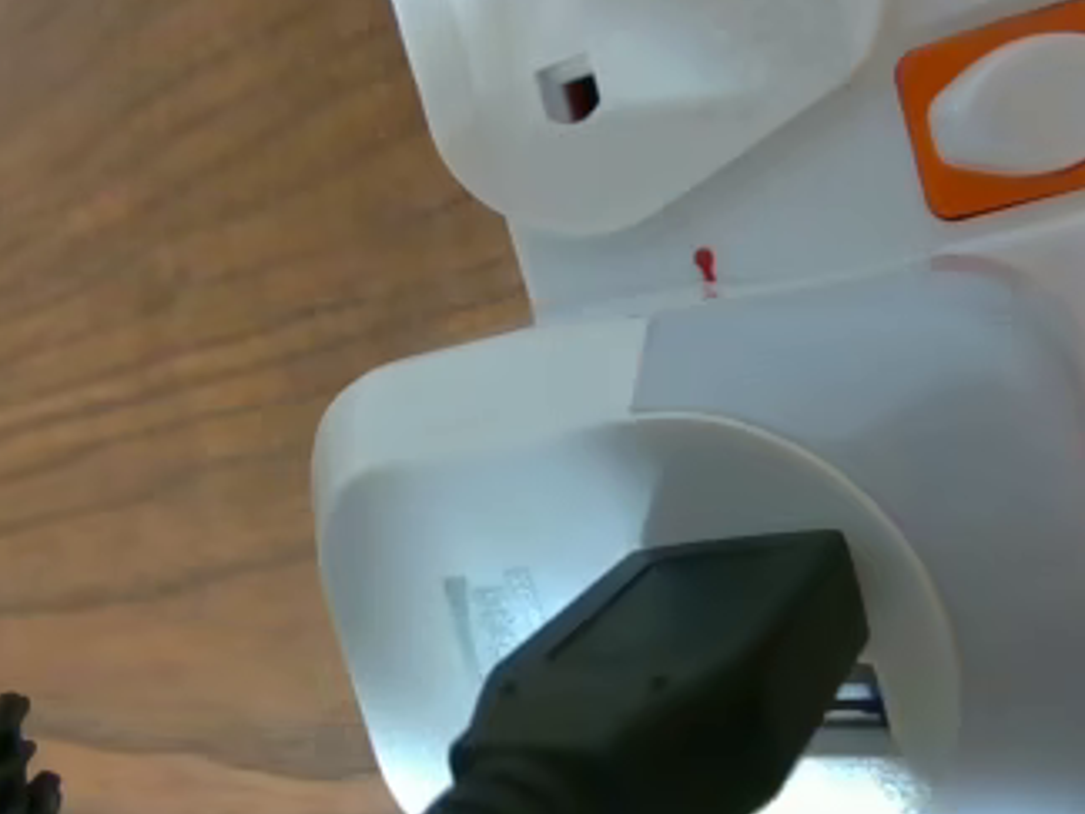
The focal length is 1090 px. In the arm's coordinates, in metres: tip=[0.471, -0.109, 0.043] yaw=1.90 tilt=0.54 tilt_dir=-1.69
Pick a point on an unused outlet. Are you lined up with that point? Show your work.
Unused outlet: at (570, 78)
Spot straight below the gripper: (516, 758)
Error right in the picture ≈ -0.007 m (as if seen from straight overhead; perspective puts the point's pixel right of the landing spot)
Error up in the picture ≈ 0.058 m
Picture right, in the arm's axes = (cos(yaw), sin(yaw)) = (cos(1.90), sin(1.90)) = (-0.323, 0.946)
Picture up, in the arm's axes = (-sin(yaw), cos(yaw)) = (-0.946, -0.323)
Move = error right × picture right + error up × picture up = -0.007 × (-0.323, 0.946) + 0.058 × (-0.946, -0.323) = (-0.053, -0.025) m
Target = tip + move = (0.471, -0.109) + (-0.053, -0.025) = (0.418, -0.134) m
Length of the move = √((-0.053)² + (-0.025)²) = 0.059 m
Lined up (within 0.02 m)? 0.059 ≥ 0.02, so no
